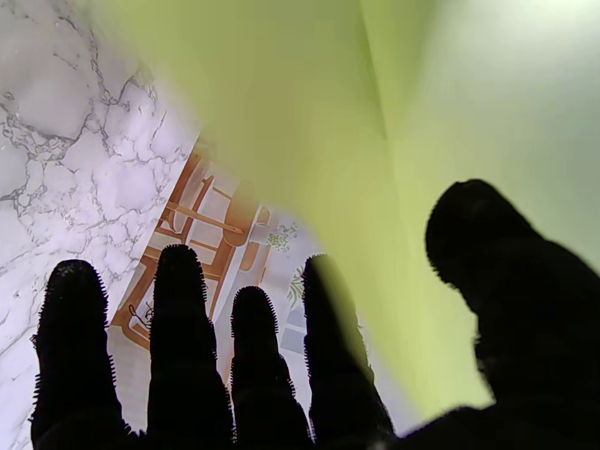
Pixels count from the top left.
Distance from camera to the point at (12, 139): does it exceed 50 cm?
no
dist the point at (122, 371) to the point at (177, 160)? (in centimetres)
I'd say 33.8 cm.
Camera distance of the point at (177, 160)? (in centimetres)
Approximately 49.1 cm.
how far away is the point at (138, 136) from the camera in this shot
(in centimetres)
Approximately 35.0 cm.
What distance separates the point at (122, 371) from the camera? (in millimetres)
504 mm or so.
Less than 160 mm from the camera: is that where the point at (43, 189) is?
no
